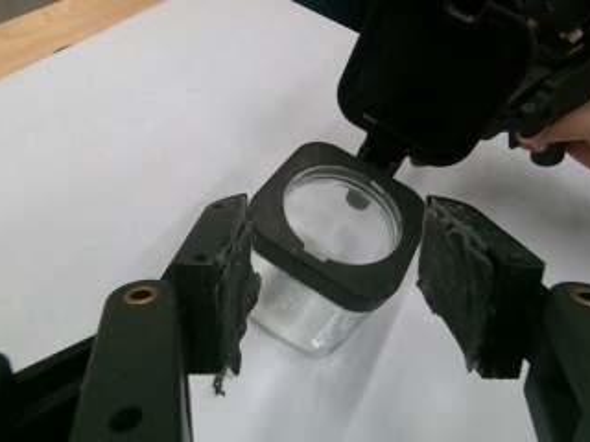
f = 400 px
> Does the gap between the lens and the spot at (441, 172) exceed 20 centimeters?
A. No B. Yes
B
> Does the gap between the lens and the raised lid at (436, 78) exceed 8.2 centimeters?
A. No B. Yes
B
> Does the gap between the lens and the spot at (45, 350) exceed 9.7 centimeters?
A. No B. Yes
B
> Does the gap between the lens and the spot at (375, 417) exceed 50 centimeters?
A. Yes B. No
B
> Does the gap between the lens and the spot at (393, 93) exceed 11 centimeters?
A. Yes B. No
A
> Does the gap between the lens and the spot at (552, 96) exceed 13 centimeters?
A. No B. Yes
B
